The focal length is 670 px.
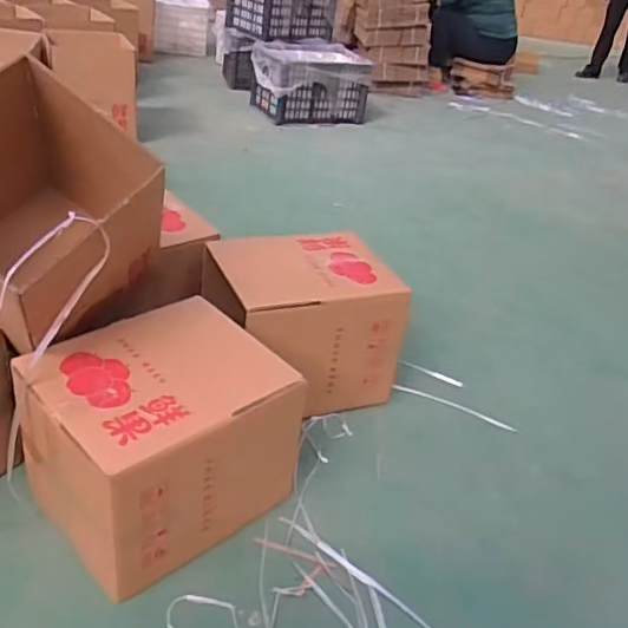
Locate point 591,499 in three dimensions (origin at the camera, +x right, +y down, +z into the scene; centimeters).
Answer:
(54.3, 36.3, 130.0)

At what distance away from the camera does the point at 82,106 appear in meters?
1.062

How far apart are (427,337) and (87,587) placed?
4.086ft

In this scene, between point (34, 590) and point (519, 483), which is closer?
point (34, 590)

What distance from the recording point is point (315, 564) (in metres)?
1.121

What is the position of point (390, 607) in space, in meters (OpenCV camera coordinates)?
(0.122, 0.471, 1.068)

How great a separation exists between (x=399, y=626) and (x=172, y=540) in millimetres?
377

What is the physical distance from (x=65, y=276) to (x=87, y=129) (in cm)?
26.7

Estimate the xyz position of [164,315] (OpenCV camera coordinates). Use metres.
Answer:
(-0.265, 0.003, 1.180)

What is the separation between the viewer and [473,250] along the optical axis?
228.9cm

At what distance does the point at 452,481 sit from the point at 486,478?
73 millimetres

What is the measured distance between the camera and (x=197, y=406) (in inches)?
39.13

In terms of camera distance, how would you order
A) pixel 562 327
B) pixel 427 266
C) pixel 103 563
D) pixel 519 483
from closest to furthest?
pixel 103 563 < pixel 519 483 < pixel 562 327 < pixel 427 266

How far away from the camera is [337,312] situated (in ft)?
4.258

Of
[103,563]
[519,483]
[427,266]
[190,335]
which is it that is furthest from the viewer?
[427,266]

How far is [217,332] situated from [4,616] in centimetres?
52.4

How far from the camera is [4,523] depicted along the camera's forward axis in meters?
1.091

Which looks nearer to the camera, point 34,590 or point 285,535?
point 34,590

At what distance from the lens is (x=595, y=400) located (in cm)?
170.2

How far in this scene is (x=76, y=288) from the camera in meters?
0.973

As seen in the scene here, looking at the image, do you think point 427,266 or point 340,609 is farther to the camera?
point 427,266

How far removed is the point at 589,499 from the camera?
4.269ft

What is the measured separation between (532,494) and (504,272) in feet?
3.183
